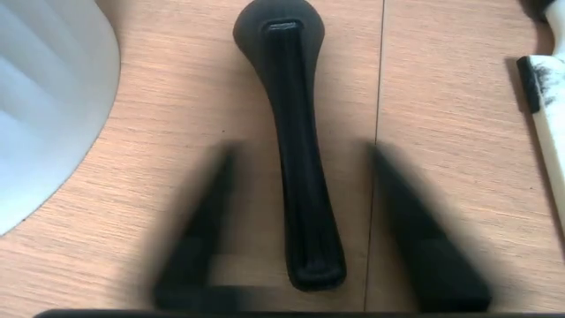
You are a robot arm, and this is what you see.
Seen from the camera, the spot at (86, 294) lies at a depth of 13.5 cm.
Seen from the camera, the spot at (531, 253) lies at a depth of 14.0 cm.
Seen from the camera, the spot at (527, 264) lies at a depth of 13.9 cm.
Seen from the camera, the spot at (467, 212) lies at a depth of 14.4 cm.
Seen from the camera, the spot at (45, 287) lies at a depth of 13.5 cm.
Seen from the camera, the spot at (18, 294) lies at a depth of 13.4 cm.
